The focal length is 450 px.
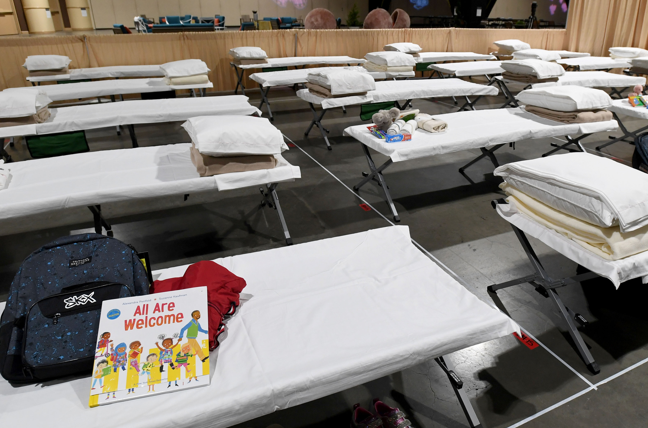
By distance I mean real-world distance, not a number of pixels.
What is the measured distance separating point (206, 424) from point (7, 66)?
21.3 feet

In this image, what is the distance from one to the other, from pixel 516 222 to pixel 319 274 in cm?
96

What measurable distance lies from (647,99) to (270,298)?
4082 mm

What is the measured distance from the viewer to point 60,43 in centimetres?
589

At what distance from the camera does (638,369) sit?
1.76 meters

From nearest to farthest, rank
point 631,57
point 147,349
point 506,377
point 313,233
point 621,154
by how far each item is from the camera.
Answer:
point 147,349, point 506,377, point 313,233, point 621,154, point 631,57

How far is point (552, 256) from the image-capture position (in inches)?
103

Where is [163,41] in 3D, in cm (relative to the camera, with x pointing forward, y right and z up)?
(637, -218, 237)

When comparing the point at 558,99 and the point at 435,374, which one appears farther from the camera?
the point at 558,99

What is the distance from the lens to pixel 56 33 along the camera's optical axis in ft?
33.1

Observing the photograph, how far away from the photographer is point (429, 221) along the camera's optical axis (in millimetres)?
3153

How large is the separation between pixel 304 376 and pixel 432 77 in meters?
7.51

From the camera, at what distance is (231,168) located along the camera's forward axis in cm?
255

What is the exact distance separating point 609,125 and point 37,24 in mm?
12008

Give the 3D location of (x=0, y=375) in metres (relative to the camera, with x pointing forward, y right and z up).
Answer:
(1.28, -0.87, -0.44)

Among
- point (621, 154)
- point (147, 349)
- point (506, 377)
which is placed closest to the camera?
point (147, 349)

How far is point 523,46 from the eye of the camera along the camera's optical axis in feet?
23.7

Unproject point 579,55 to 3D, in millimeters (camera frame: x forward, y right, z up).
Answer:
(7499, 4490, 2769)

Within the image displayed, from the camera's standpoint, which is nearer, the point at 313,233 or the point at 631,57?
the point at 313,233

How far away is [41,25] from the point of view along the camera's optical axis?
35.6 ft

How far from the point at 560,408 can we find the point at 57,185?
8.52 ft

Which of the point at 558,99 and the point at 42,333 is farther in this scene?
the point at 558,99

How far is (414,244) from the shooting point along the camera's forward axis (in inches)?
108
